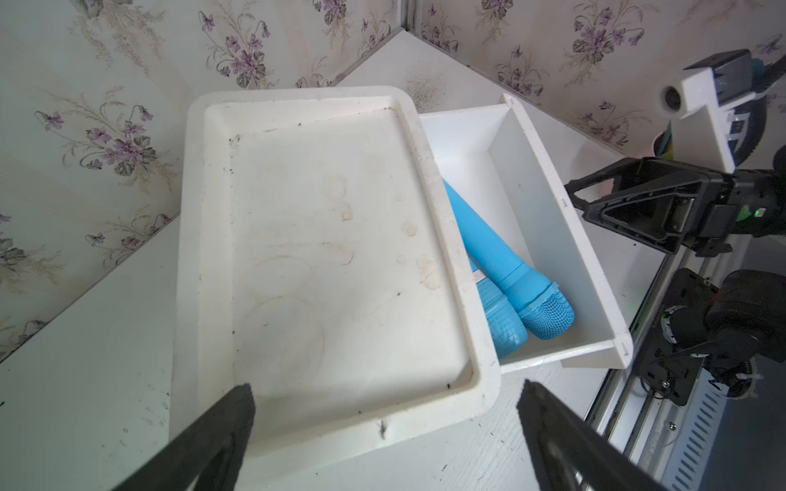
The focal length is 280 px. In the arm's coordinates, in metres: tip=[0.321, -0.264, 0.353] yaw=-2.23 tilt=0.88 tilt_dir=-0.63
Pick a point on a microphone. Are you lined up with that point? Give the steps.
Microphone: at (541, 305)
Where the gripper would land if lowered straight down: (393, 384)
Error right in the picture: about 0.132 m
Error up in the picture: about 0.058 m
Picture right, in the arm's axes = (cos(yaw), sin(yaw)) = (cos(-2.23), sin(-2.23)) = (-0.612, -0.790)
Picture up, in the arm's axes = (-sin(yaw), cos(yaw)) = (0.790, -0.612)
Move = error right * picture right + error up * picture up = 0.132 * (-0.612, -0.790) + 0.058 * (0.790, -0.612) = (-0.035, -0.140) m
Target = tip + move = (0.321, -0.264) + (-0.035, -0.140) = (0.286, -0.404) m
Length of the move = sqrt((-0.035)^2 + (-0.140)^2) = 0.144 m
Lined up (within 0.02 m)? 0.144 >= 0.02, so no
